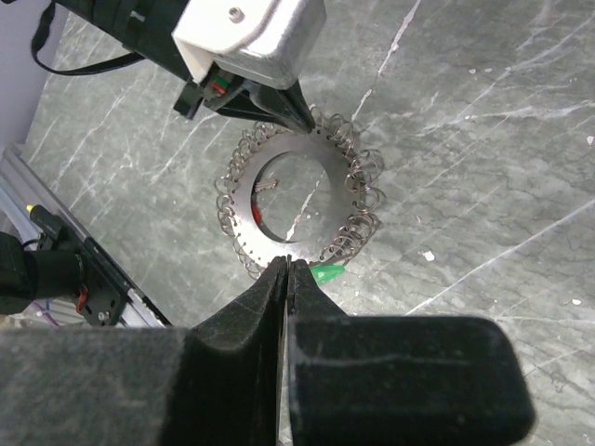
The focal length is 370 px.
sensor-to-green key at pixel column 327, row 273 distance: 32 cm
sensor-to-spot at pixel column 555, row 294 distance: 25 cm
sensor-to-spot at pixel column 561, row 276 distance: 24 cm
sensor-to-spot at pixel column 365, row 215 distance: 31 cm
sensor-to-spot at pixel column 482, row 159 distance: 27 cm
sensor-to-spot at pixel column 153, row 337 distance: 3 cm
real distance the green key at pixel column 327, row 273 to the spot at pixel column 365, row 215: 6 cm
the spot at pixel column 538, row 173 vs the spot at pixel column 414, row 245 nearer camera: the spot at pixel column 538, row 173
